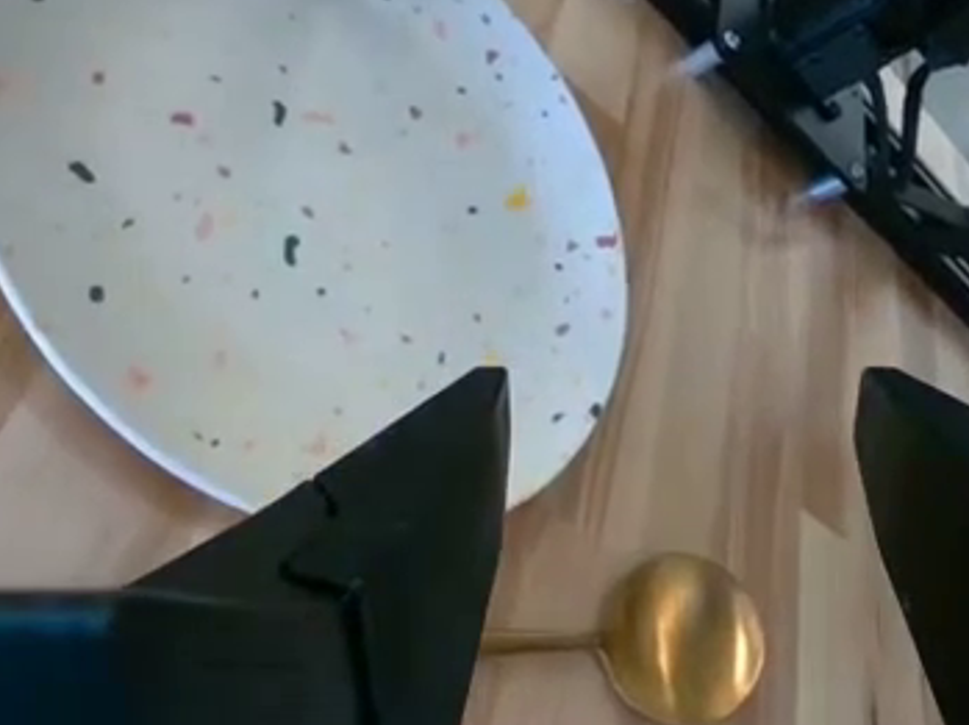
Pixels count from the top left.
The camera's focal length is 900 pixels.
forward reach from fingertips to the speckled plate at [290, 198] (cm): 14.4
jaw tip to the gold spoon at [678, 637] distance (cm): 18.8
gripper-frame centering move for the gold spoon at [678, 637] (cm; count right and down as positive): [0.7, 14.5]
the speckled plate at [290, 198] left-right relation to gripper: left
